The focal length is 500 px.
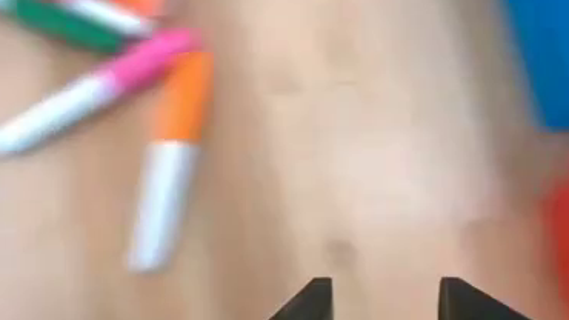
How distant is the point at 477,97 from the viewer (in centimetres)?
21.5

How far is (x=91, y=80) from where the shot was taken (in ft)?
0.680

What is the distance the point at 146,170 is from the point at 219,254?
0.149ft

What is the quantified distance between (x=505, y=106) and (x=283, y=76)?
9.8 cm

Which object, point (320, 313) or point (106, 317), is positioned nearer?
point (320, 313)

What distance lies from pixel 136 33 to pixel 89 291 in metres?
0.105

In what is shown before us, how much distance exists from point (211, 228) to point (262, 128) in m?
0.046

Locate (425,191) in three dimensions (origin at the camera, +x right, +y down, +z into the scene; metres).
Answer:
(0.060, 0.013, 0.207)

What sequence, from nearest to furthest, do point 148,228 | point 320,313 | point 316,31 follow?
point 320,313 → point 148,228 → point 316,31

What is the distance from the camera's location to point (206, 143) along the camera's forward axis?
0.697ft

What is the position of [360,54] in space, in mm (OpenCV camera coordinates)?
(34, -45, 219)

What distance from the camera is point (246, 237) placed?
20.5 cm

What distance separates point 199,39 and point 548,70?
141 millimetres

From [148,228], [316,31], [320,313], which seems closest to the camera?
[320,313]

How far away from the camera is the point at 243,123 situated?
0.702 ft

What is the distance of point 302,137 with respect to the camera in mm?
213

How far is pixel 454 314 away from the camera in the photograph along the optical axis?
87 millimetres

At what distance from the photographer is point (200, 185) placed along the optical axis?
20.9 cm

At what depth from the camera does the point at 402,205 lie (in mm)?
206

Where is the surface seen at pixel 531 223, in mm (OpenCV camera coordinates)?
(106, 27, 203)

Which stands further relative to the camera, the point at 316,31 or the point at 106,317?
the point at 316,31

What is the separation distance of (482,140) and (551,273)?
6.4 cm
